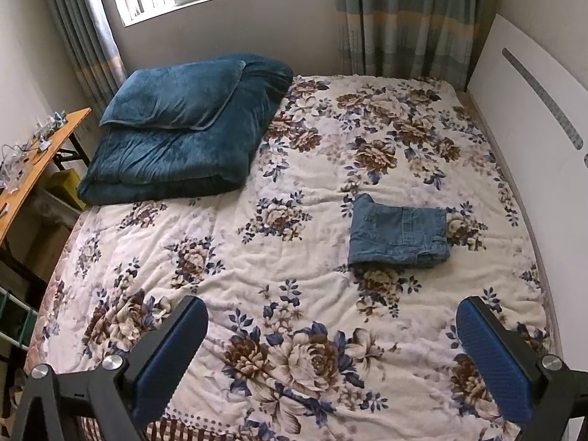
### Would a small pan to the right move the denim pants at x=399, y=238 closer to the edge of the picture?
no

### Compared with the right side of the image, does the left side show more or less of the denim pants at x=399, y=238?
less

